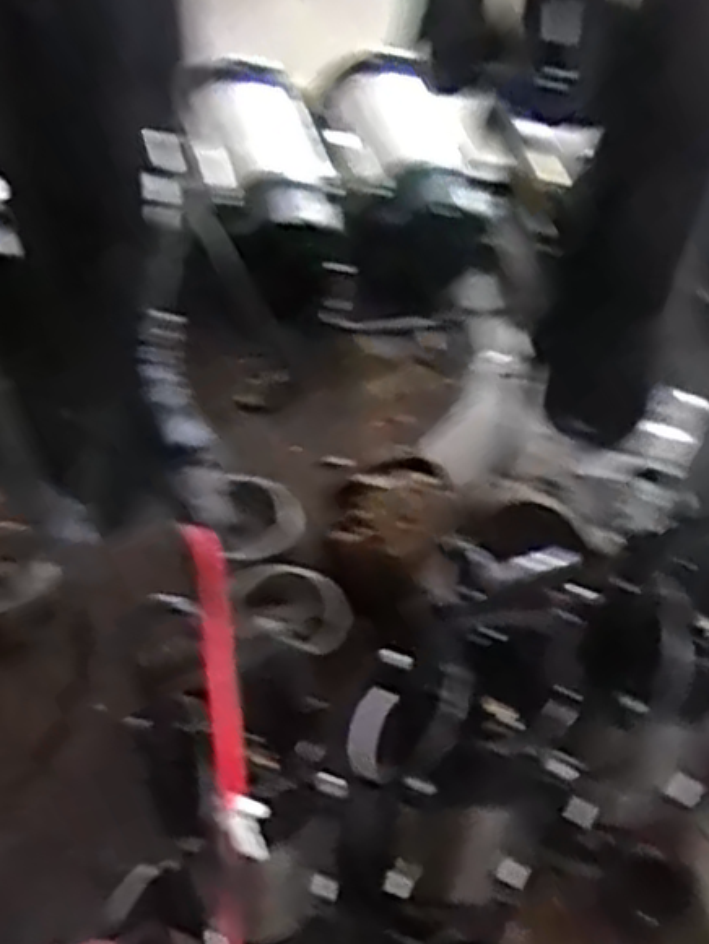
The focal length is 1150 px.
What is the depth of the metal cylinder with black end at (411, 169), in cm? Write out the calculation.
Edges: (368, 53), (431, 316)
True span ≈ 27.3 cm
Span in the image = sqrt((431 - 368)^2 + (316 - 53)^2) = 270 px
Distance from the camera = focal length * true span / span in the image = 1150 * 27.3 / 270 = 116.3 cm
